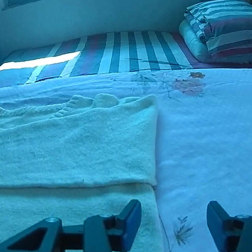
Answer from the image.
What distance separates the folded striped quilt @ column 233, row 29 from the camera?
(1) 0.810 m
(2) 1.149 m
-> 2
distance camera the striped sheet @ column 121, row 53
(1) 3.169 m
(2) 1.485 m
-> 2
Along the viewing direction, how far away is the surface at column 57, row 55?
(1) 1.593 m
(2) 2.645 m
(3) 4.390 m
-> 1
what is distance of the cream knit sweater @ column 42, row 148 to the camera
(1) 0.313 m
(2) 0.676 m
(3) 0.145 m
-> 1
Please determine how far apart the surface at column 20, row 121 and the folded striped quilt @ column 233, row 29 are.
(1) 1.174 m
(2) 1.873 m
(3) 2.989 m
(4) 4.770 m
-> 1
how far away is the floral bedspread @ column 247, row 148 from the camera in this shot
(1) 0.279 m
(2) 0.423 m
(3) 0.643 m
-> 1
For the log: distance between the cream knit sweater @ column 42, row 148 and the surface at column 196, row 2?
(1) 4.017 m
(2) 1.880 m
(3) 8.585 m
(4) 0.879 m
-> 2
I'd like the distance from the camera to the surface at column 175, row 100.
(1) 0.390 m
(2) 0.112 m
(3) 0.209 m
-> 1
